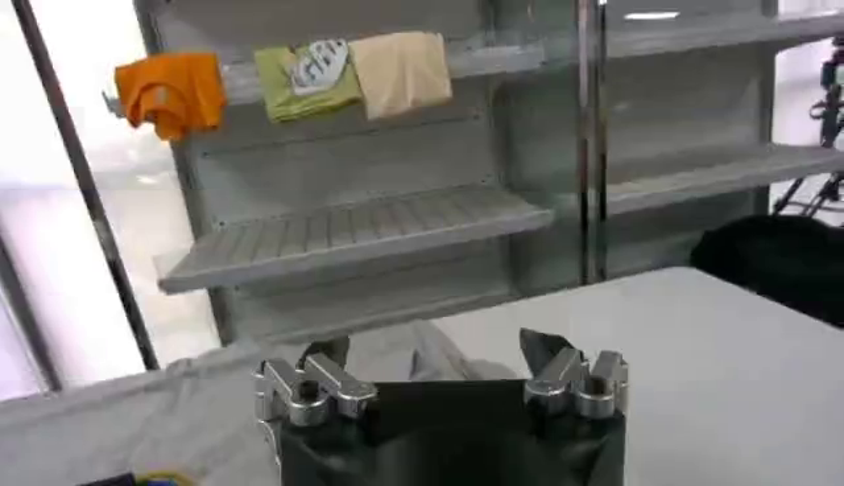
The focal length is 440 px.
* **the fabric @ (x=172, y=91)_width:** 18.8 centimetres
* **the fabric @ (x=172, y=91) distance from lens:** 82.3 centimetres
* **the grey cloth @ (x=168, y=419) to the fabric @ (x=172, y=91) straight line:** 69.4 centimetres
